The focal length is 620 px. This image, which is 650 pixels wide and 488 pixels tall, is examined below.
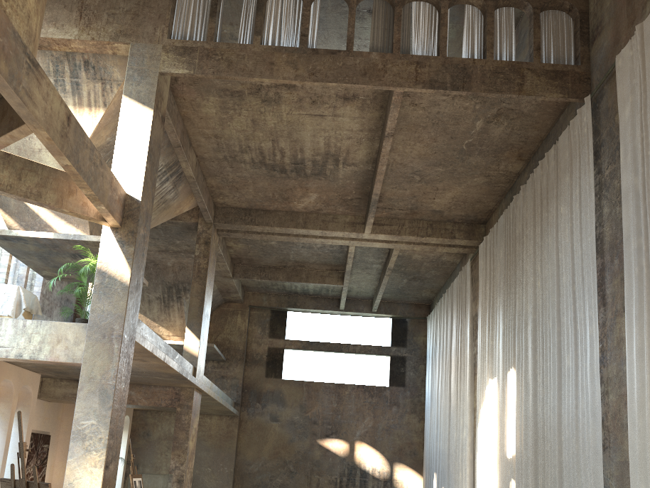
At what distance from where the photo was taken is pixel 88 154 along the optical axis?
31.0ft

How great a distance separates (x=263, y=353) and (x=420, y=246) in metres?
10.5

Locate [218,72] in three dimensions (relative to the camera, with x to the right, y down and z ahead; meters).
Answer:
(-1.97, -3.14, 12.11)

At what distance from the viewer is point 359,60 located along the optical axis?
40.2 feet

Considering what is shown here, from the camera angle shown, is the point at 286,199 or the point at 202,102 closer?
the point at 202,102

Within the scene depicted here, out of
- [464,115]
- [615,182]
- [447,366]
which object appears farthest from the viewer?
[447,366]

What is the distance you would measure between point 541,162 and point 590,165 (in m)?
2.59

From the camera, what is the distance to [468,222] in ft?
62.4

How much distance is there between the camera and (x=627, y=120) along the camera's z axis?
1004 cm

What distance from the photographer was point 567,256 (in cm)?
1169

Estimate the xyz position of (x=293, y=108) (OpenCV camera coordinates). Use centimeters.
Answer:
(-69, -287, 1397)

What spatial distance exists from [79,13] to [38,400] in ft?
34.6

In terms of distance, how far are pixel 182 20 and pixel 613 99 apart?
8056 mm

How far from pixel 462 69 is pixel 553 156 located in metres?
2.75

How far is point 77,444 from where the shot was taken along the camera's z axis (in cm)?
968

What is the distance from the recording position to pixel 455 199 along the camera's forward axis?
17627mm

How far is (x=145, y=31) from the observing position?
1239cm

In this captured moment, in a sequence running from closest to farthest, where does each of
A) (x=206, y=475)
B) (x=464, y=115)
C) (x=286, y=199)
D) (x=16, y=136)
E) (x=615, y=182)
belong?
(x=16, y=136) → (x=615, y=182) → (x=464, y=115) → (x=286, y=199) → (x=206, y=475)

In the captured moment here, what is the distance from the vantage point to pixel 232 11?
17.7m

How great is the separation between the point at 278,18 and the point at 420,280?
45.2 feet

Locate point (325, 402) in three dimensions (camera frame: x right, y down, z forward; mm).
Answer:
(4, 6809, 26322)

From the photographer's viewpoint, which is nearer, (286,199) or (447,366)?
(286,199)

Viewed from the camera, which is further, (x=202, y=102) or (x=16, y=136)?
(x=202, y=102)
